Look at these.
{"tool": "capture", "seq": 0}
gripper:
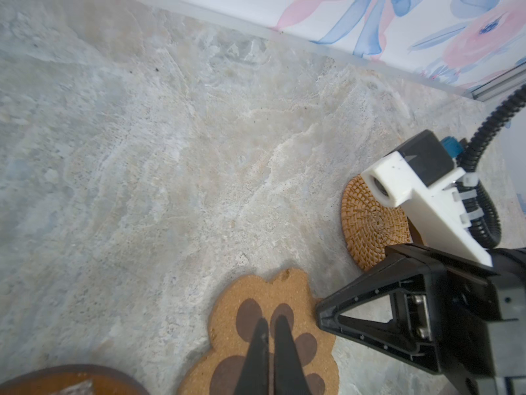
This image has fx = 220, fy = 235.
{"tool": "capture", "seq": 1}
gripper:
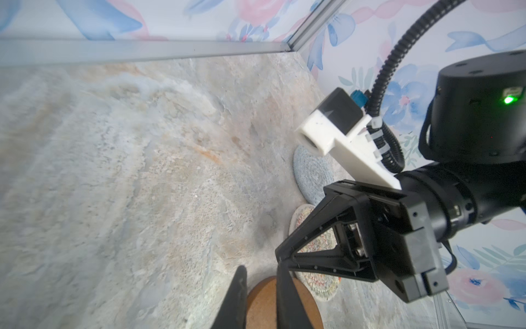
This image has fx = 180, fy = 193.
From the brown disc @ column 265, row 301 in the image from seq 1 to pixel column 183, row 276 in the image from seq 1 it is 7.1 cm.
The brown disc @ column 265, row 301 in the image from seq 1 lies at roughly 15.5 cm from the camera.
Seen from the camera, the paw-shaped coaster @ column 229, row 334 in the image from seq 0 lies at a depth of 13.9 cm.
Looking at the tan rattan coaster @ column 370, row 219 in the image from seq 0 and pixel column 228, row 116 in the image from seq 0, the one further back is the tan rattan coaster @ column 370, row 219 in the image from seq 0.
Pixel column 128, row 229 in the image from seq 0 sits 13.5 cm from the camera.
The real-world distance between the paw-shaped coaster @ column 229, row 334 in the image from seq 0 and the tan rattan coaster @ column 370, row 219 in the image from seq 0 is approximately 17.4 cm.
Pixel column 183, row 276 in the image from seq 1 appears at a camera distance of 13.3 cm.
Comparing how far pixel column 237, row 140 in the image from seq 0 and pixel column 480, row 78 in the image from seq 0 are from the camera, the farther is pixel column 480, row 78 in the image from seq 0.
